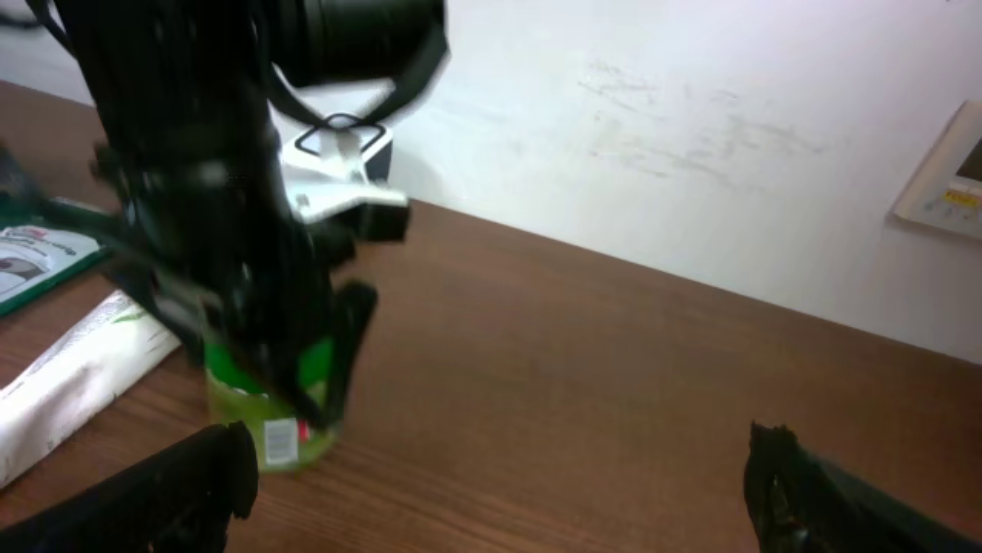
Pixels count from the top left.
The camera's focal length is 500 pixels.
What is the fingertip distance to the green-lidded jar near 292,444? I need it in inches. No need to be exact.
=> 7 inches.
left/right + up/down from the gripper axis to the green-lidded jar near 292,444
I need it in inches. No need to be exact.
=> Left 4 inches, then down 4 inches.
